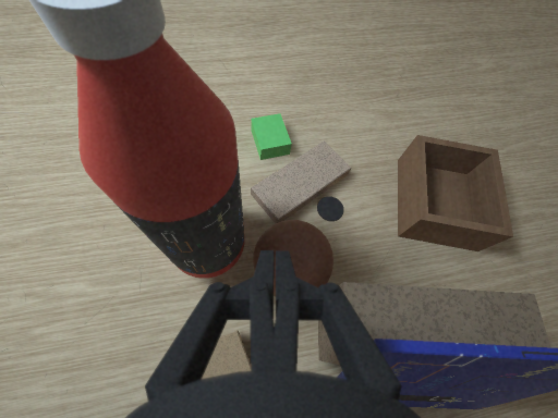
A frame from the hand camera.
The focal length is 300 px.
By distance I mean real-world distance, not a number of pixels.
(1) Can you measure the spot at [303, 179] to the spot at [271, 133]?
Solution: ~2 inches
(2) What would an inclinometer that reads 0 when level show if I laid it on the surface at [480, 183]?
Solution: ~90°
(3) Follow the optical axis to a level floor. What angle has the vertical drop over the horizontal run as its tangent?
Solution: ~65°
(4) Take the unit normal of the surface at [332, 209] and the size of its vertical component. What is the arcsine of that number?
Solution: ~90°
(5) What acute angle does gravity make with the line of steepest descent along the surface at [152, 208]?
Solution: ~0°
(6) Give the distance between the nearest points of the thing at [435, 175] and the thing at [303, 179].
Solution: ~2 inches
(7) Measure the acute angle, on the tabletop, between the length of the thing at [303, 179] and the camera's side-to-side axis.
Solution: ~39°
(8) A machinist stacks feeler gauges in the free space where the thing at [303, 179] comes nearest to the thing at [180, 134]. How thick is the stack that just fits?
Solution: ~1 inch
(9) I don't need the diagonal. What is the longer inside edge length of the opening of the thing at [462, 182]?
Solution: ~3 inches
